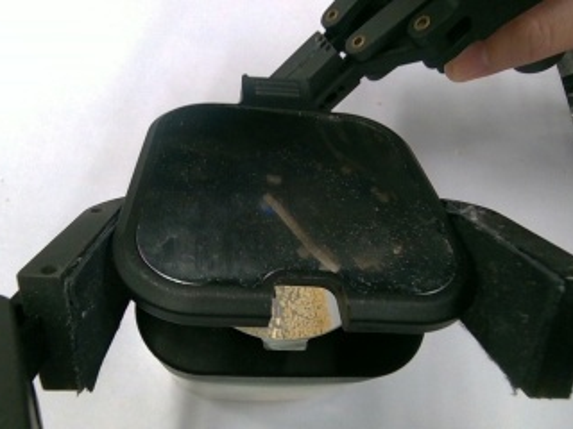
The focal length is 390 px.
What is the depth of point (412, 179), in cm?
9.3
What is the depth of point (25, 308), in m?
0.069
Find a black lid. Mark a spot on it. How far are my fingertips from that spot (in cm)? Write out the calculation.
Where the fingertips would meet: pixel (280, 221), depth ~ 11.2 cm
Black lid: pixel (280, 197), depth ~ 8.6 cm
Forward = object depth - fingertip depth = 8.6 - 11.2 = -2.6 cm
Right of the fingertips ~ -0.2 cm
Down from the fingertips ~ -0.6 cm
Distance = sqrt(forward**2 + right**2 + down**2) = sqrt((-2.6)**2 + (-0.2)**2 + (-0.6)**2) = 2.7 cm
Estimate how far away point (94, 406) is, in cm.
15.6
